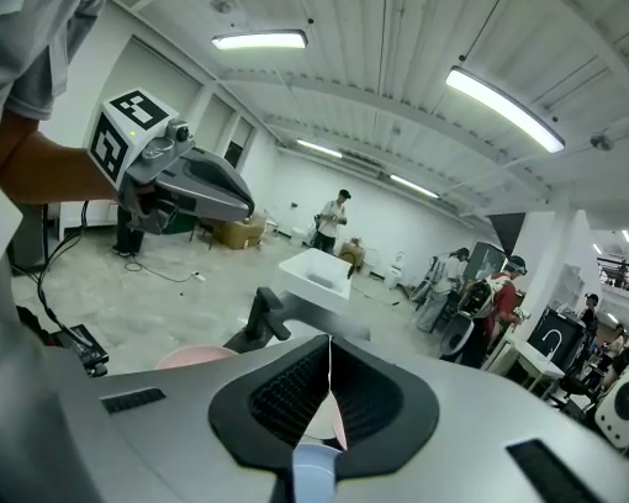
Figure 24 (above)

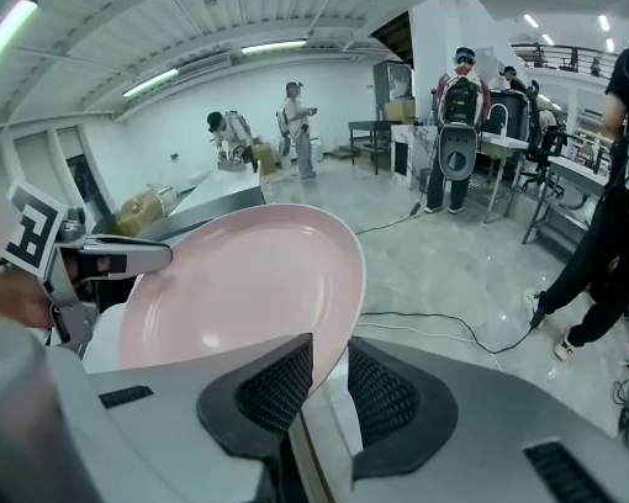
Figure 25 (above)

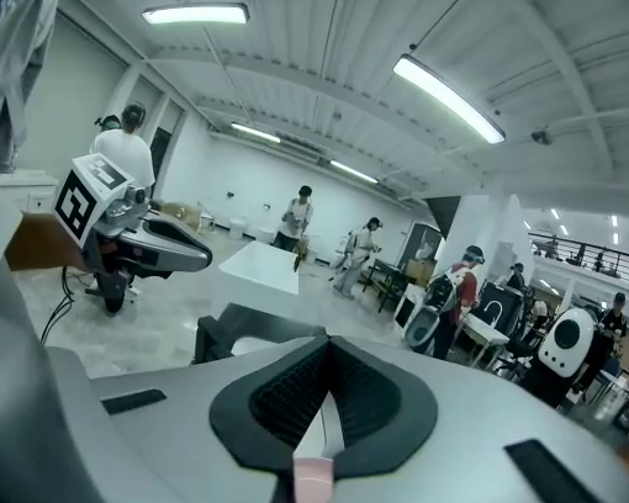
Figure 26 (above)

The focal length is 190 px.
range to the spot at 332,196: 5.0 m.
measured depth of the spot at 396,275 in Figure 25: 1.2 m.
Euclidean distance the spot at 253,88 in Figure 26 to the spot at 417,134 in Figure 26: 2.6 m.
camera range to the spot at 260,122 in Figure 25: 3.8 m.
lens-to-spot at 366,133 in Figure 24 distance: 3.0 m.
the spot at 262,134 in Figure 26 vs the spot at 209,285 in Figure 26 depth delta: 1.5 m.
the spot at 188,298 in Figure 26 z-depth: 1.8 m.
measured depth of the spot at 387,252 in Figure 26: 5.5 m.
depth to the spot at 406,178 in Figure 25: 2.2 m.
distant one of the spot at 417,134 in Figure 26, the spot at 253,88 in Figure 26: The spot at 253,88 in Figure 26.
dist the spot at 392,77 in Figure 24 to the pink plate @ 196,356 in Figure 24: 2.6 m.
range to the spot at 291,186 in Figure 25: 3.1 m.
